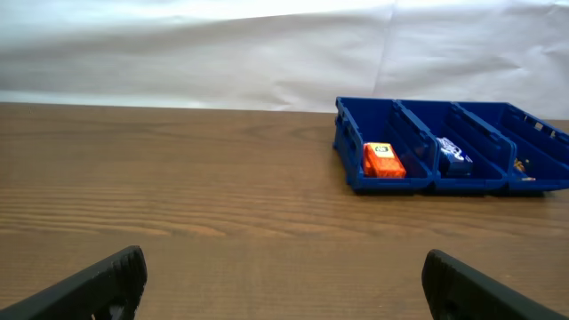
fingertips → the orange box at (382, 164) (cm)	31.0
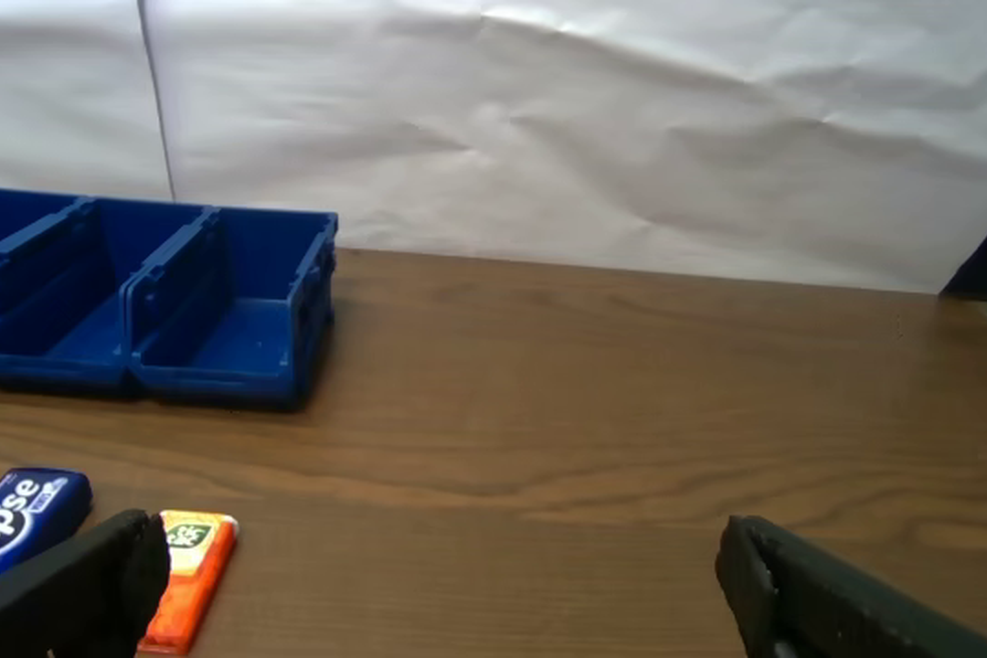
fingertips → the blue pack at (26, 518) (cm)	25.8
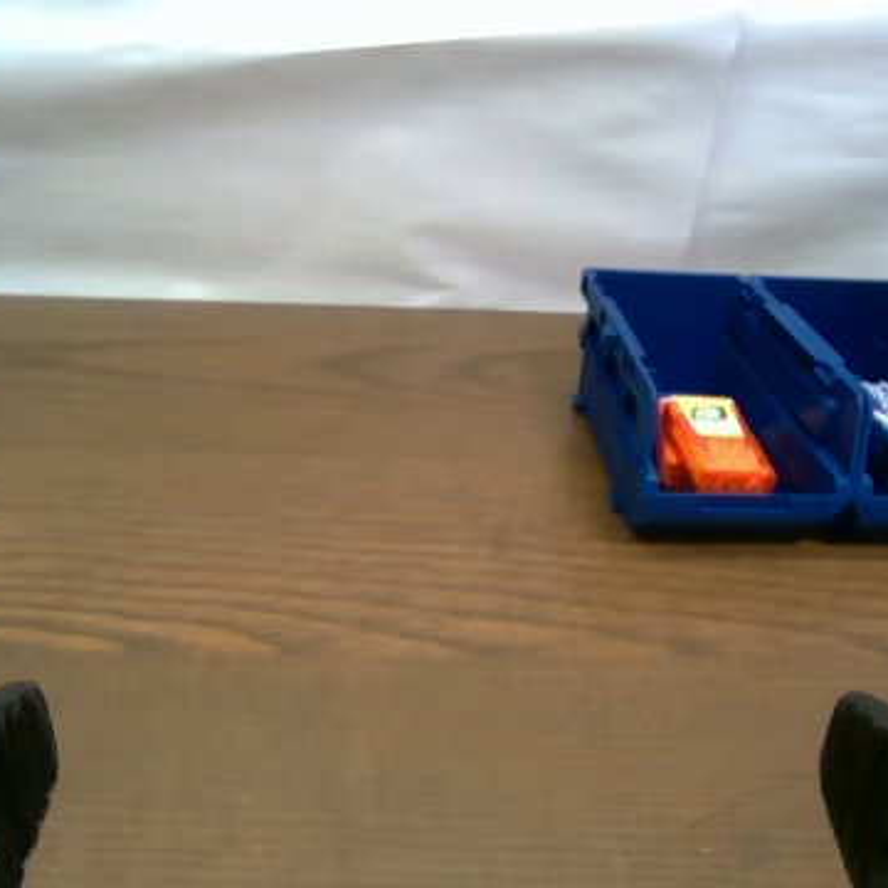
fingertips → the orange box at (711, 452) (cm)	31.1
